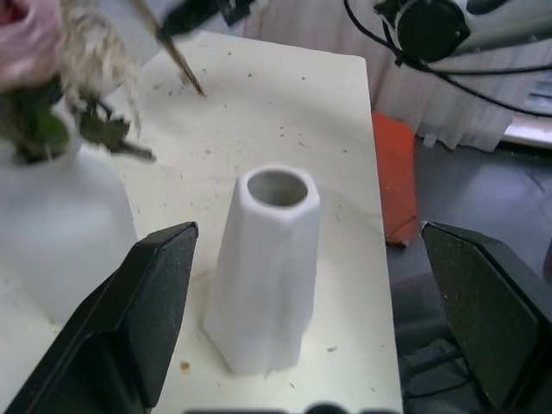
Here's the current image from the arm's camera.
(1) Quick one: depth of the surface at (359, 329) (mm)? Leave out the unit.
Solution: 264
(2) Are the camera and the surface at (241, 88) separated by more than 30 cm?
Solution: yes
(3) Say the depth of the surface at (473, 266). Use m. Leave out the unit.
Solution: 0.078
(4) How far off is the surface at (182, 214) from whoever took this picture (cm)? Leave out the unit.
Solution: 32.5
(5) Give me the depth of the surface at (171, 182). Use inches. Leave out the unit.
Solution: 14.1
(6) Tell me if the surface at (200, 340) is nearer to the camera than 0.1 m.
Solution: no
